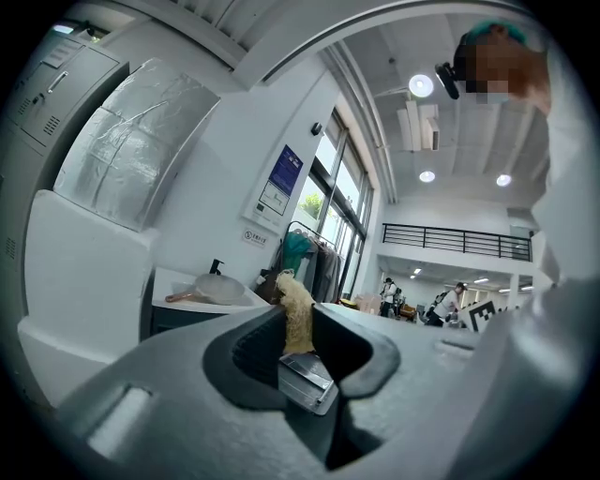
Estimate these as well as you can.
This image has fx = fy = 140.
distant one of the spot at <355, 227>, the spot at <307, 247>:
The spot at <355, 227>.
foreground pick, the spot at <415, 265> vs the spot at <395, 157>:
The spot at <395, 157>.
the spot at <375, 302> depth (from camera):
3.26 meters.
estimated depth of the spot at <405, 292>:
5.01 meters.
